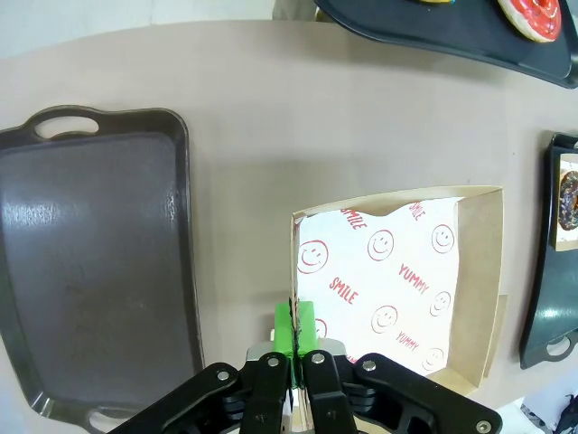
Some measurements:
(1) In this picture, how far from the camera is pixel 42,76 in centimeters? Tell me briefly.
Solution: That's 27.7 centimeters.
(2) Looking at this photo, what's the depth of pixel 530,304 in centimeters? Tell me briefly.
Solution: Its depth is about 40.8 centimeters.
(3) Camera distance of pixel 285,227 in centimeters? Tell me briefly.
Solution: Somewhere near 34.2 centimeters.
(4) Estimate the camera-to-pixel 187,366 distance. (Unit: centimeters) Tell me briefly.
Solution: Somewhere near 34.8 centimeters.
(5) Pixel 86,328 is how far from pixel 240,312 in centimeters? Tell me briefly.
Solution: 19.2 centimeters or so.
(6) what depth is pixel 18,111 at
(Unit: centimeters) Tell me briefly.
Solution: I'd estimate 27.7 centimeters.
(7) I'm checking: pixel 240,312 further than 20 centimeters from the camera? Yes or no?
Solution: yes
